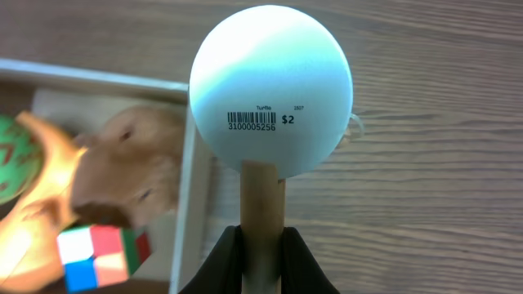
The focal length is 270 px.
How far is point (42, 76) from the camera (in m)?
0.19
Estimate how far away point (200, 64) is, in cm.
7.6
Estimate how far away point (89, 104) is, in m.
0.27
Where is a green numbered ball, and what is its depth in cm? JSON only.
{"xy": [20, 147], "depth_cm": 18.2}
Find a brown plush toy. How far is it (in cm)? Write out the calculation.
Location: (126, 182)
Endpoints: (122, 226), (132, 107)
Size in pixels = √((132 − 122)² + (226 − 107)²) = 119 px
Physical size ≈ 7.9 cm
Distance from the camera = focal length × physical size ÷ size in pixels = 270 × 7.9 ÷ 119 = 17.9 cm
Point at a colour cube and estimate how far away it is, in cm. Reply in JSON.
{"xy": [104, 250], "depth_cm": 21.8}
